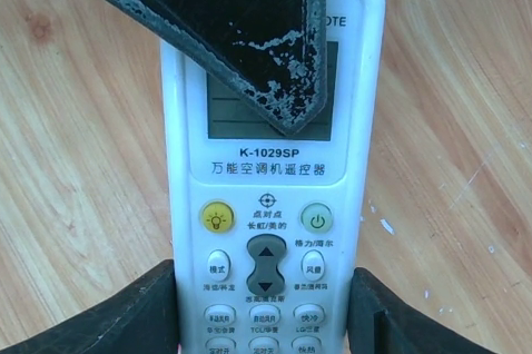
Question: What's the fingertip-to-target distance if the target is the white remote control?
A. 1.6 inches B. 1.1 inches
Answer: A

